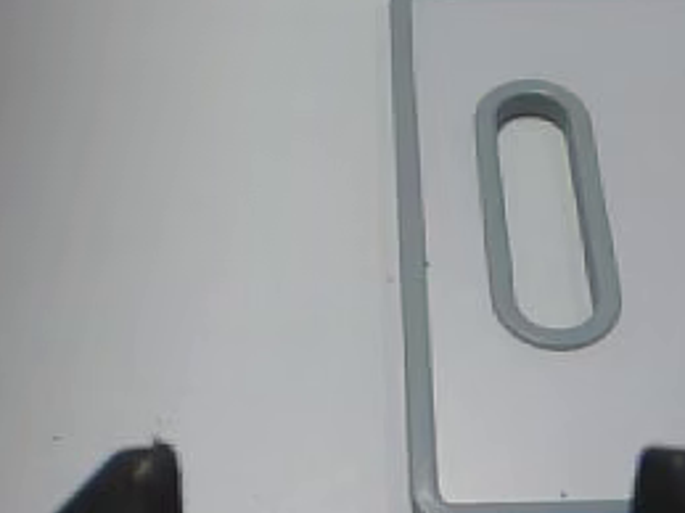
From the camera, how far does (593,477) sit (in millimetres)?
363

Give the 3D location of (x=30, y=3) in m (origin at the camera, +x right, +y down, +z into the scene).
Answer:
(-0.118, -0.096, 0.494)

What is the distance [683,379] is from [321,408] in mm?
106

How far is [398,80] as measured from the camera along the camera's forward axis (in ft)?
1.491

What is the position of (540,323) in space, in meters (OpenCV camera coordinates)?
(0.060, 0.020, 0.394)

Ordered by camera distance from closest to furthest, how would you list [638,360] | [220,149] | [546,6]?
[638,360] < [220,149] < [546,6]

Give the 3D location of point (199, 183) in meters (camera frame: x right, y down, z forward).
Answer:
(-0.048, -0.025, 0.437)

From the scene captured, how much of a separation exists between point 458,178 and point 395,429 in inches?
3.65

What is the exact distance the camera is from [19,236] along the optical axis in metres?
0.427

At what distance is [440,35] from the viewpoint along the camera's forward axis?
467 millimetres

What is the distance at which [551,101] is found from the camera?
44.6 cm

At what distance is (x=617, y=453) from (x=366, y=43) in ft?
0.604

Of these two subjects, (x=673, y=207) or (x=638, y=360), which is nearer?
(x=638, y=360)

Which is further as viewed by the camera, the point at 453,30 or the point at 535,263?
the point at 453,30

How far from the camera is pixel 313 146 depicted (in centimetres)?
44.4

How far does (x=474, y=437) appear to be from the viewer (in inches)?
14.60

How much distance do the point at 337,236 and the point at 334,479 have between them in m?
0.086

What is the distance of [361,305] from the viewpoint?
405 mm

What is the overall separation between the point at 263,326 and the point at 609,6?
18.2cm

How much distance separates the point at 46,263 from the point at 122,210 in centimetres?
3.1

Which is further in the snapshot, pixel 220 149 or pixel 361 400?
pixel 220 149

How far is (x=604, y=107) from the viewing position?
444 millimetres

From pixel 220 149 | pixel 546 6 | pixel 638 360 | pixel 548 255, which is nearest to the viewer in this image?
pixel 638 360
